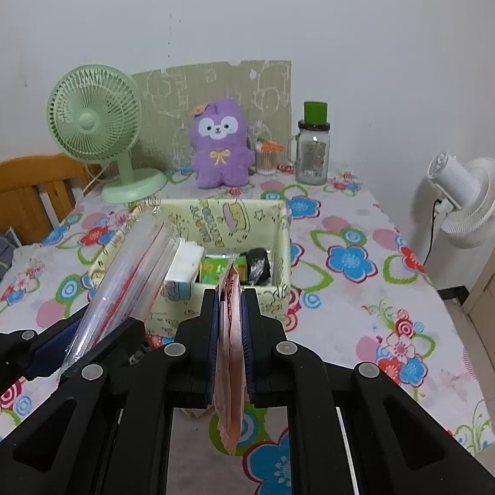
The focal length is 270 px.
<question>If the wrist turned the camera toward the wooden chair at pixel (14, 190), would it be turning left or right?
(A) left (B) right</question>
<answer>A</answer>
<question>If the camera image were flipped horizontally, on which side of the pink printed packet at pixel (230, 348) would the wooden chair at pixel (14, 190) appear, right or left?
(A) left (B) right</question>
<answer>B</answer>
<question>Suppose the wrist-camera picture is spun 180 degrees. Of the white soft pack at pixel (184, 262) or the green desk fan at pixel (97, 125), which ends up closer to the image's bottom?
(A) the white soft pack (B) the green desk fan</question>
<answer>B</answer>
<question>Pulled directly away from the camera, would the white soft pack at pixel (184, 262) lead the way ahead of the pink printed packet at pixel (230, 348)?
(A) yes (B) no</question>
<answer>A</answer>
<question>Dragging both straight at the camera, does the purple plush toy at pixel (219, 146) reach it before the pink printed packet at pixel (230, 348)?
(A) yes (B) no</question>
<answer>B</answer>
